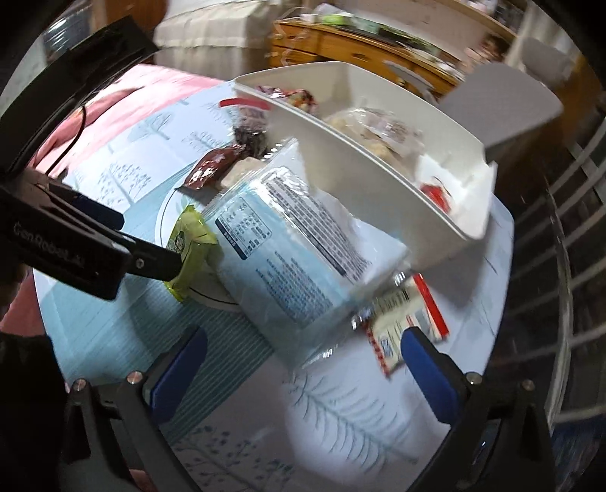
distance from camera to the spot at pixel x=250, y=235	17.5cm
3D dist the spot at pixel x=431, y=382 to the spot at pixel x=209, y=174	26.1cm
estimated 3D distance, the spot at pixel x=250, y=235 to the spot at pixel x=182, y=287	7.9cm
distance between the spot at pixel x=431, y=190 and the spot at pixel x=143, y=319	35.3cm
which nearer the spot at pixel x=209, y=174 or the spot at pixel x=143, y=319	The spot at pixel x=143, y=319
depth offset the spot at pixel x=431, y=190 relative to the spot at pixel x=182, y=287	7.1cm
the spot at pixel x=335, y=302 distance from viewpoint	16.1cm
